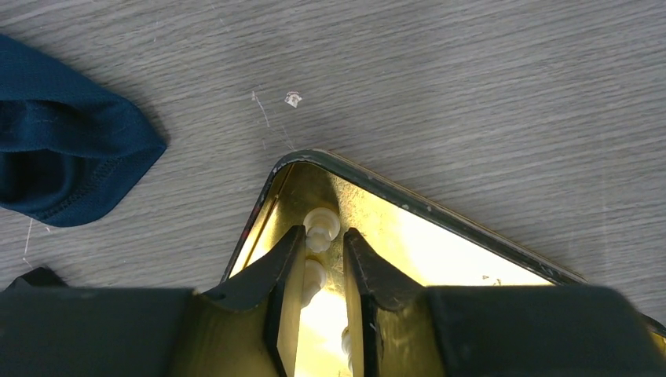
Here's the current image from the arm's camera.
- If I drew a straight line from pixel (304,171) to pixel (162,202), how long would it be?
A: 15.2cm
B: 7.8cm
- B: 7.8cm
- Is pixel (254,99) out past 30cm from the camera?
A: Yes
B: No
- B: No
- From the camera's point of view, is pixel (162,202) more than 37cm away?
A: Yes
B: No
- B: No
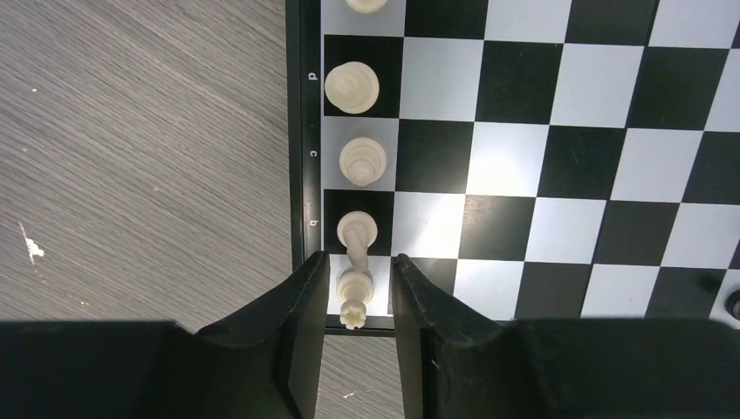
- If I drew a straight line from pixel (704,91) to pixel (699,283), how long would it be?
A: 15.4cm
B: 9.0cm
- B: 9.0cm
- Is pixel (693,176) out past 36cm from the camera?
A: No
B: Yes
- A: No
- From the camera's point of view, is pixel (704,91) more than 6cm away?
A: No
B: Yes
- B: Yes
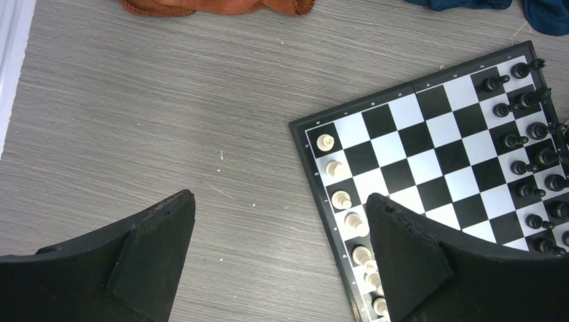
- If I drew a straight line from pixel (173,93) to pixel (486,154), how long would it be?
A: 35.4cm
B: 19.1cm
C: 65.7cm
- A: 35.4cm
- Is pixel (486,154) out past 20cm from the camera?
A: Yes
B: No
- A: Yes
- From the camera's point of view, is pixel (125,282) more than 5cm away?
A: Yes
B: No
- A: Yes
